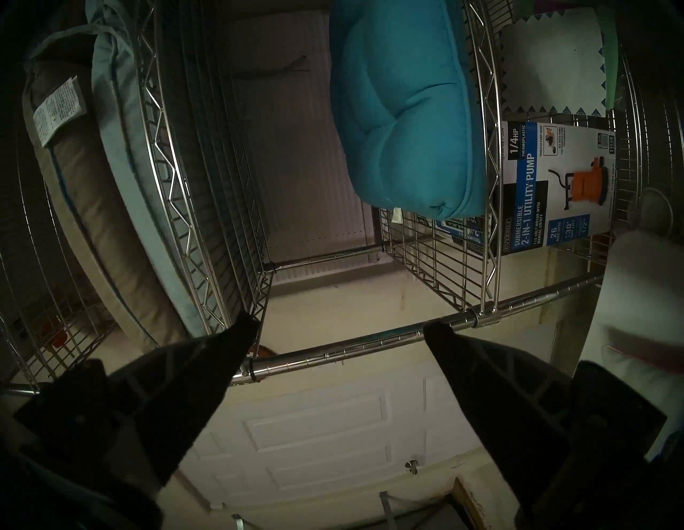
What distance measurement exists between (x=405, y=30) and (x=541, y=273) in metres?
1.143

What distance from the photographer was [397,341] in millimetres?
352

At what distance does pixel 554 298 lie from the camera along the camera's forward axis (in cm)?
38.3

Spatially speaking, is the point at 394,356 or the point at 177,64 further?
the point at 394,356

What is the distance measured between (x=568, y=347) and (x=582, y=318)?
0.187 m

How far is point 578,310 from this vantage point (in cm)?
105.5

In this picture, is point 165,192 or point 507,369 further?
point 165,192

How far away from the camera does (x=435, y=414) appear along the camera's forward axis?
1187 millimetres

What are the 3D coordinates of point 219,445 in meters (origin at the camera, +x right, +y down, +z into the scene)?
(-0.549, 0.828, 1.051)

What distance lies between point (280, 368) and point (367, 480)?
1.426m

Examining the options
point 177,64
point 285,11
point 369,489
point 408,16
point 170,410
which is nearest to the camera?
point 170,410

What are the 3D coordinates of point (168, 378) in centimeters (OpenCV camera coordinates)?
(-4.8, 3.2, 6.5)

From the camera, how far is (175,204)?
25.5cm

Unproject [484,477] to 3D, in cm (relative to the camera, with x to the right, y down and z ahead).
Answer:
(86.2, 128.2, 129.1)

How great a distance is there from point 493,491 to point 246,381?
1.754 metres

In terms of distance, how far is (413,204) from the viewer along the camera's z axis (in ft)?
1.042

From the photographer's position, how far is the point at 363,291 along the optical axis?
886 millimetres

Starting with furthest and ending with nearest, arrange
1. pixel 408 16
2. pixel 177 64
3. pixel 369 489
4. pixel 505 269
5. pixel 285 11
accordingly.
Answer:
pixel 369 489 → pixel 505 269 → pixel 285 11 → pixel 177 64 → pixel 408 16

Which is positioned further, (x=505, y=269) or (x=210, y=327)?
(x=505, y=269)

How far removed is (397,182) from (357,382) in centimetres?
92.1

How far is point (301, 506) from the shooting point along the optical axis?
1243 mm

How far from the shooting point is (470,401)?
0.264ft

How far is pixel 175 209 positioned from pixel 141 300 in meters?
0.167
